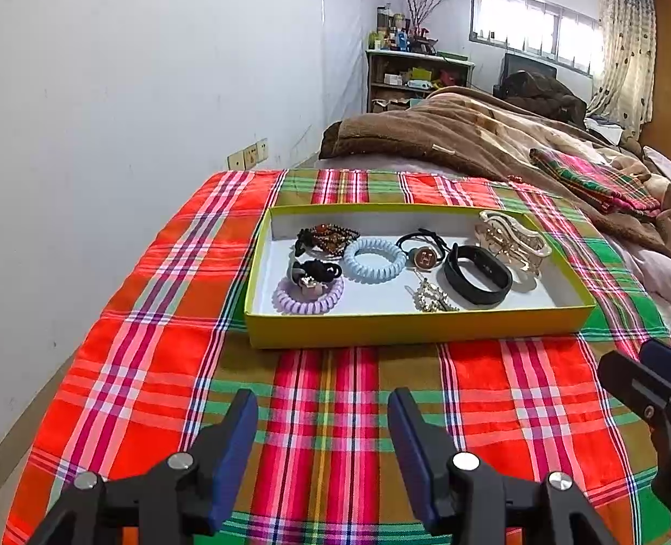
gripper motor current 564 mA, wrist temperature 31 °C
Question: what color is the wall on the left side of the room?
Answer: the wall on the left is white.

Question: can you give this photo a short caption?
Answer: small accessories in a shallow box

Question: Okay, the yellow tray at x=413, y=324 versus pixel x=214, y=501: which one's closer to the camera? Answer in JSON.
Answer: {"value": "pixel x=214, y=501"}

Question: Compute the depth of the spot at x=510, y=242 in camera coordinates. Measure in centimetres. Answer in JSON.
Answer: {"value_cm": 27.8}

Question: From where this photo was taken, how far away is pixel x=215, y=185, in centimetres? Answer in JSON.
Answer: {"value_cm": 43.1}

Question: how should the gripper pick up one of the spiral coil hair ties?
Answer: pinch it gently by one side of the ring and lift straight up so the coils don't stretch or snag on anything nearby.

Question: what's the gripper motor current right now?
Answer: 564 mA

